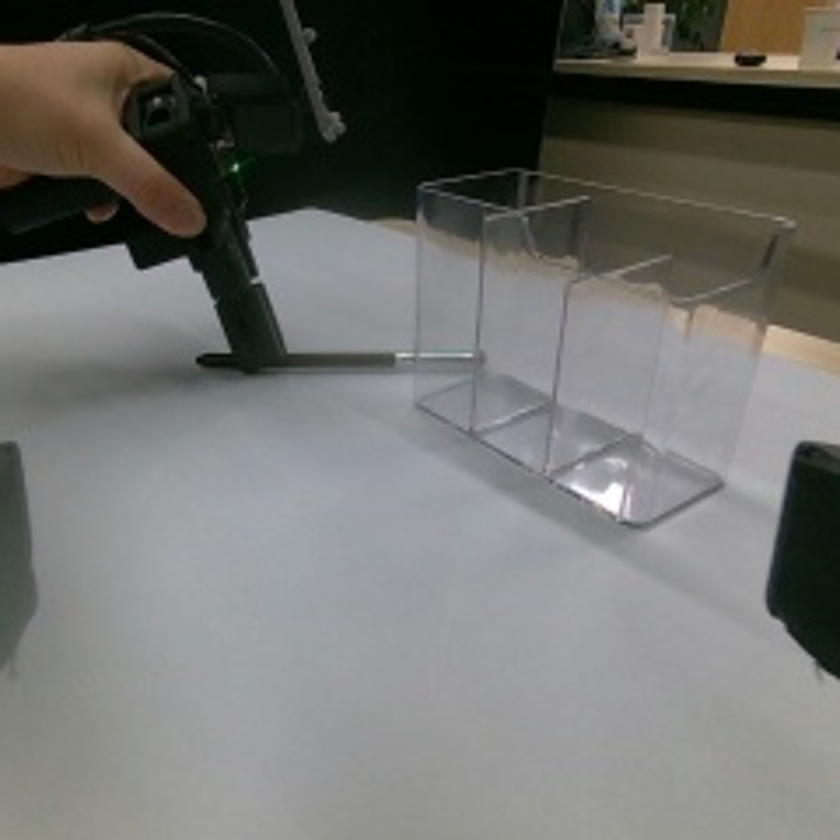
Ignore everything else; how wide is the organizer?
5.0 inches

